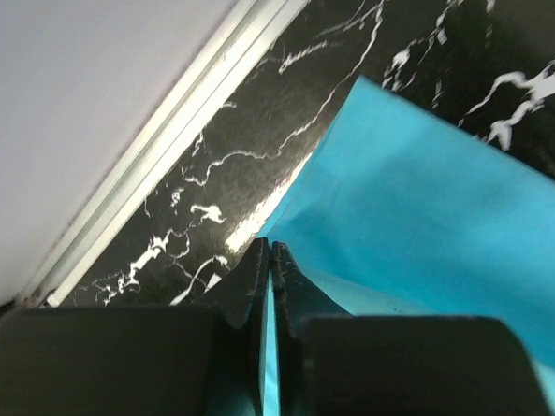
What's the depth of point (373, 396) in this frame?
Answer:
0.030 m
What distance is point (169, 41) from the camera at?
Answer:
0.203 m
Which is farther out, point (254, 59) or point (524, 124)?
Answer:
point (254, 59)
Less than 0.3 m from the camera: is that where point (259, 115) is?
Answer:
yep
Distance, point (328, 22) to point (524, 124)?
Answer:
0.103 m
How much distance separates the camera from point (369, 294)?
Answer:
0.184 m
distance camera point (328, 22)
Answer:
0.180 m
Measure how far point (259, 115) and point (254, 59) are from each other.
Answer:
0.030 m
